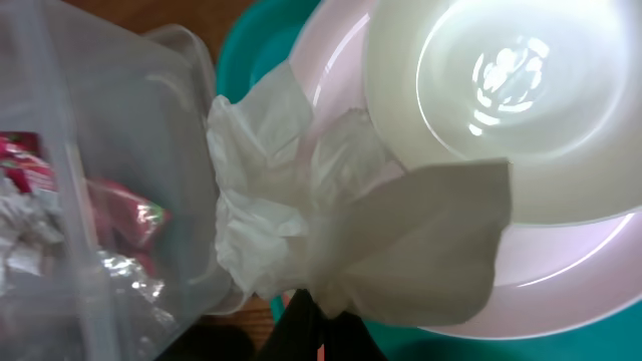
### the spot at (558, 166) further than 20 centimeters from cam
No.

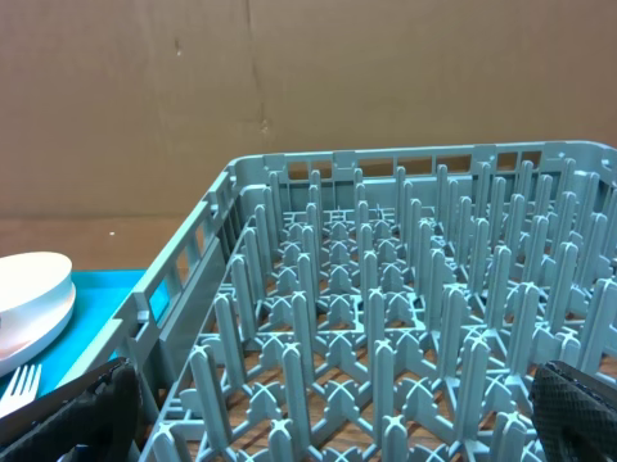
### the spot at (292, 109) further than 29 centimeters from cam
Yes.

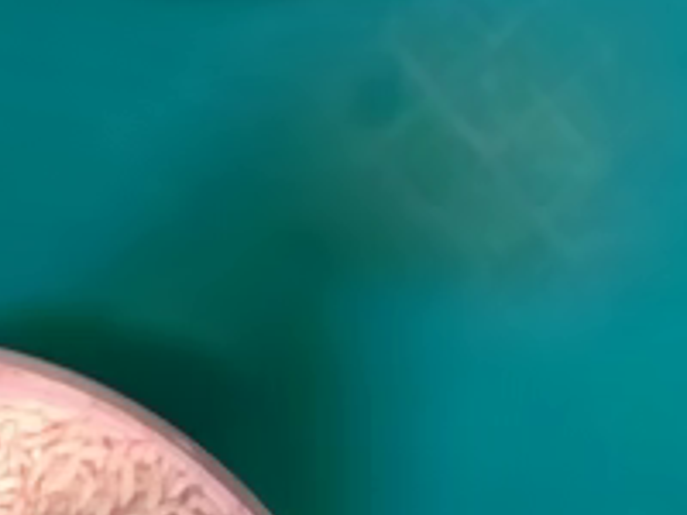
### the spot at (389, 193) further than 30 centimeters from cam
No.

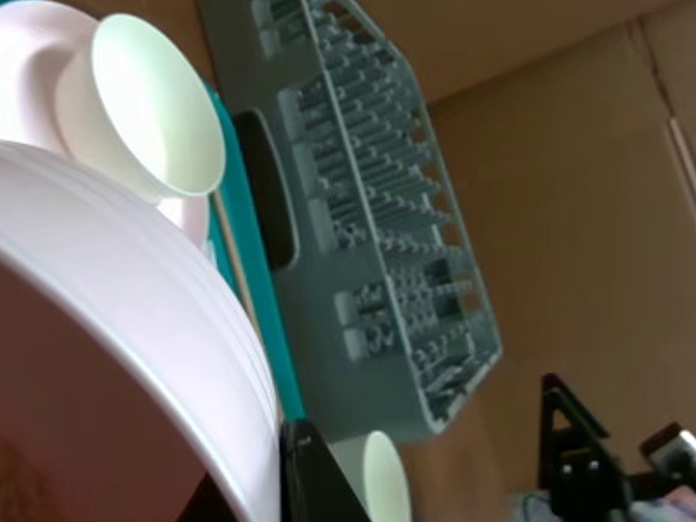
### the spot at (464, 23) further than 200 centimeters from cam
No.

